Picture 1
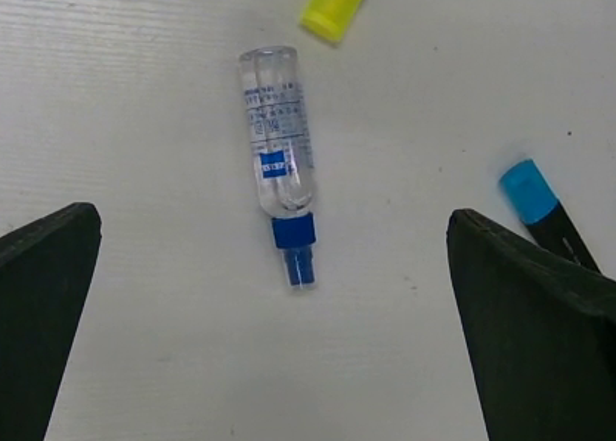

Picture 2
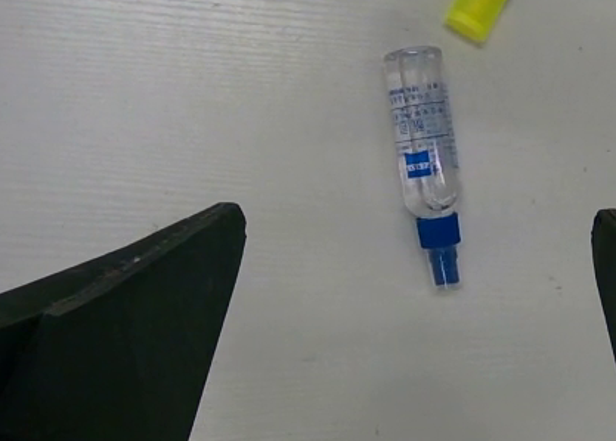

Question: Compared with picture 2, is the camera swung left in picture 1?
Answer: no

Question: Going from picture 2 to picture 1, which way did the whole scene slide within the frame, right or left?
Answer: left

